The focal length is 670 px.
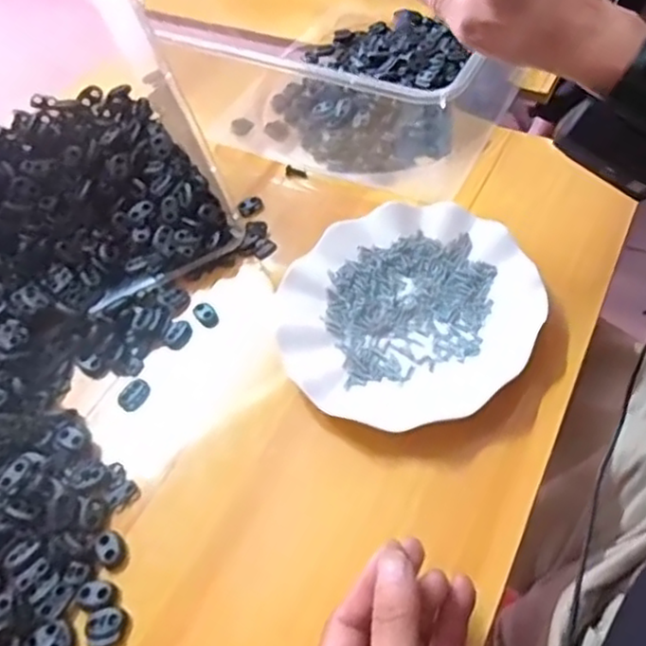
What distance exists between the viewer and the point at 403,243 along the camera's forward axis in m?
0.523

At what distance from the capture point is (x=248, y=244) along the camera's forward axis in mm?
574

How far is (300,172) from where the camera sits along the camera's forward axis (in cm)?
60.9

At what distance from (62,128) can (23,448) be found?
255 millimetres

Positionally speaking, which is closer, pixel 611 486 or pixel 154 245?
pixel 611 486

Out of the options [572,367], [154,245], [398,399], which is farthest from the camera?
[154,245]

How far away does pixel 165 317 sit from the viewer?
54.4 centimetres

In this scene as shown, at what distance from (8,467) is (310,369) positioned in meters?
0.192

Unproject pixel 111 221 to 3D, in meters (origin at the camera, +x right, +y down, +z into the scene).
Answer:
(-0.164, -0.086, 0.577)

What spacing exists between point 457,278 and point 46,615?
315 mm

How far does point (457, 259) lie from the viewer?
505 millimetres

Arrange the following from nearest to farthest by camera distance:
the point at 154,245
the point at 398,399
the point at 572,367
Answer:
the point at 398,399 → the point at 572,367 → the point at 154,245

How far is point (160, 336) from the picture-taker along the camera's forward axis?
53.6 cm

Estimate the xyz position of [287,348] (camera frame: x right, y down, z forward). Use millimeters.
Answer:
(-21, 14, 485)

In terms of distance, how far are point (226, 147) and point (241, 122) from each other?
28 mm

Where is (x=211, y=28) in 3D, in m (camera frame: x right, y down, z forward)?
(-0.128, -0.344, 0.781)

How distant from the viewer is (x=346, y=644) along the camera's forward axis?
0.353 meters

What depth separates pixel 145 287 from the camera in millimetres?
560

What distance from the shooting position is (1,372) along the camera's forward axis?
0.524m

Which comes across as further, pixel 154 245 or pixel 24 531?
pixel 154 245

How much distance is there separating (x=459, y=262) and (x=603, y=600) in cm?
24.0

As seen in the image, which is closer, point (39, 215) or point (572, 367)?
point (572, 367)
